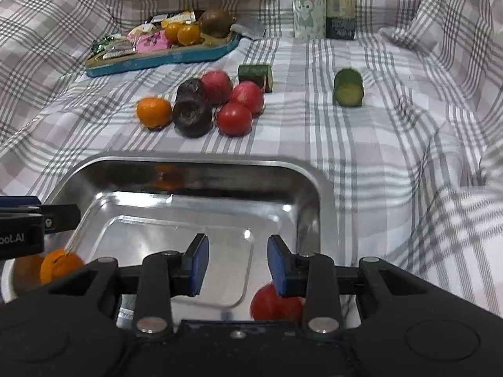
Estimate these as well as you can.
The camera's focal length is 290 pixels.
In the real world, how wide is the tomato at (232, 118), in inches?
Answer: 1.4 in
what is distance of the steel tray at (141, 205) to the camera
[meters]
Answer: 0.264 m
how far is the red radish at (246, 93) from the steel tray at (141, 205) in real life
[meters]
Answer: 0.155 m
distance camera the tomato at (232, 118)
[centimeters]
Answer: 28.2 cm
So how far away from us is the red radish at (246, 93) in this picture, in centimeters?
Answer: 30.0 cm
